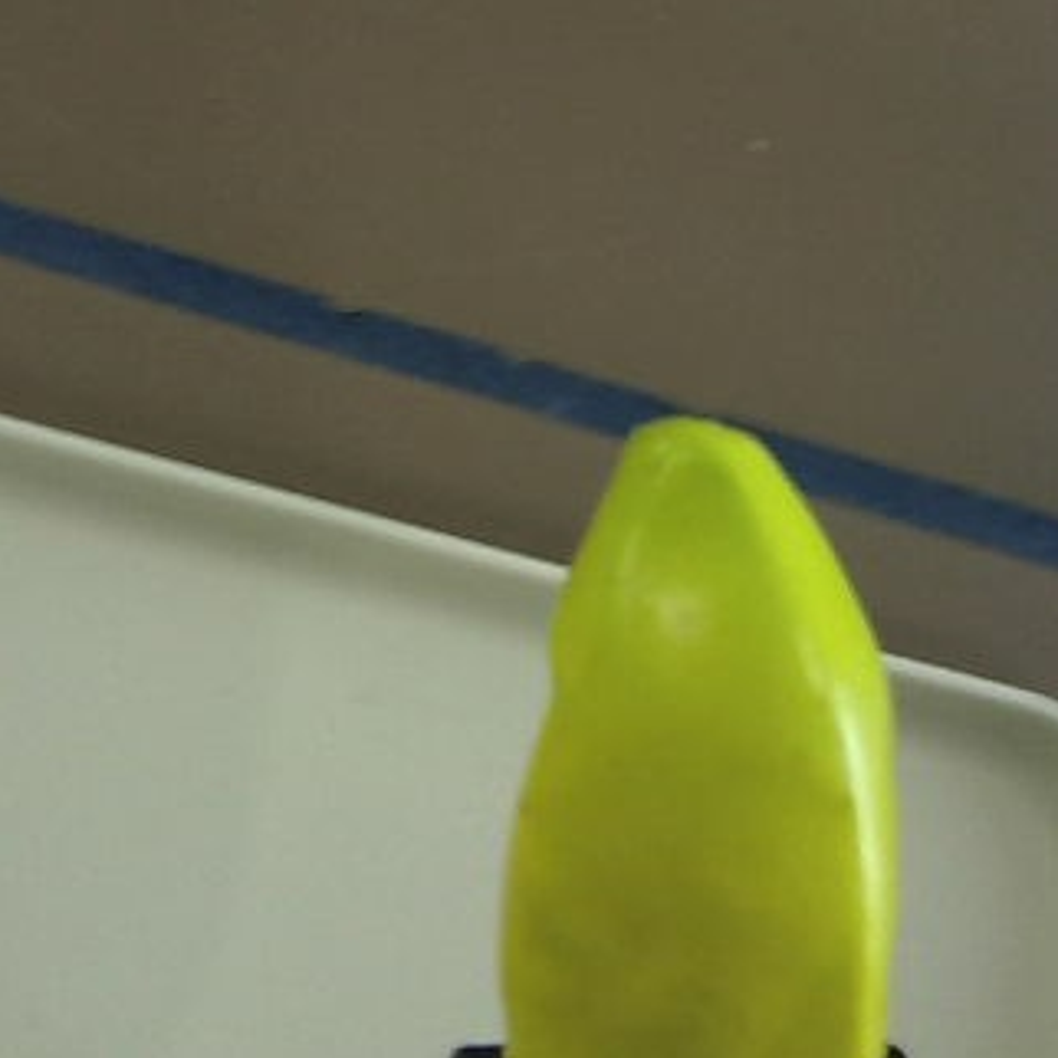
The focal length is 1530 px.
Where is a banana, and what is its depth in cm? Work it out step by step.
Pixel: (698, 869)
Edges: (533, 757), (888, 757)
Apparent size = 888 - 533 = 355 px
Physical size ≈ 3.2 cm
Depth = focal length × physical size / apparent size = 1530 × 3.2 / 355 = 13.8 cm
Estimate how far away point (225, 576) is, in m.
0.259
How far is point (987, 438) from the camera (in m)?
0.283
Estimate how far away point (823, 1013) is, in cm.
12.6
